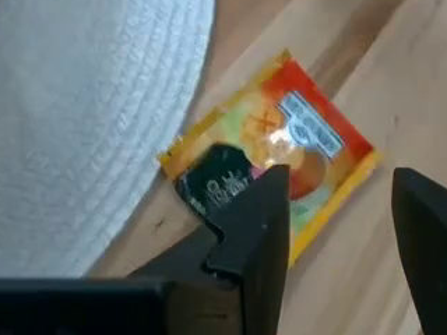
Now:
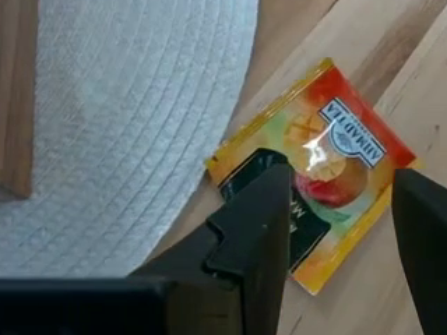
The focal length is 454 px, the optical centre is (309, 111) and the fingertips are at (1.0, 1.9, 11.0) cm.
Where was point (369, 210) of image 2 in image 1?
[327, 202]
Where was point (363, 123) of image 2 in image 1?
[322, 116]
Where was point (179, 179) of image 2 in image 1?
[132, 176]
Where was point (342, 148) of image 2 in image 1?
[300, 141]
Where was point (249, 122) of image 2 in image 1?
[204, 116]
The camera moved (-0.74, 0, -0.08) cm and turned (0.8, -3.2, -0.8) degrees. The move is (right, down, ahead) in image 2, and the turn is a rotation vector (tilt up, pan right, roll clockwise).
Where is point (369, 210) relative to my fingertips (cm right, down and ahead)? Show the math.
Same point in image 1: (327, 202)
Lens distortion: small
Without the rotation = (327, 202) rotated by (-0.8, 3.2, 0.8) degrees = (351, 209)
Shift in x = 351 - 369 = -18 px
Pixels from centre = 351 - 309 = 42 px
Depth = (focal length · move right - pixels from centre · move ahead) / shift = (454 · (-0.74) - 42 · (-0.08)) / (-18) = (-335.96 - (-3.36)) / (-18) = -332.6 / (-18) = 18.5 cm
Right of the camera = (x - centre x) · depth / focal length = (369 - 309) · 18.5 / 454 = 2.4 cm
Down from the camera = (y - centre y) · depth / focal length = (210 - 111) · 18.5 / 454 = 4.0 cm
From the fingertips = (right, down, depth) - fingertips = (2.4, 4.0, 18.5) - (1.0, 1.9, 11.0) = (1.4, 2.1, 7.5) cm
Would the fingertips close on that exact spot? no
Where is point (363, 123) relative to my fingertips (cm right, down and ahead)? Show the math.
Same point in image 1: (322, 116)
Lens distortion: small
Without the rotation = (322, 116) rotated by (-0.8, 3.2, 0.8) degrees = (347, 123)
Shift in x = 347 - 363 = -16 px
Pixels from centre = 347 - 309 = 38 px
Depth = (focal length · move right - pixels from centre · move ahead) / shift = (454 · (-0.74) - 38 · (-0.08)) / (-16) = (-335.96 - (-3.04)) / (-16) = -332.92 / (-16) = 20.8 cm
Right of the camera = (x - centre x) · depth / focal length = (363 - 309) · 20.8 / 454 = 2.5 cm
Down from the camera = (y - centre y) · depth / focal length = (123 - 111) · 20.8 / 454 = 0.5 cm
From the fingertips = (right, down, depth) - fingertips = (2.5, 0.5, 20.8) - (1.0, 1.9, 11.0) = (1.5, -1.4, 9.8) cm
Would the fingertips close on that exact spot? no
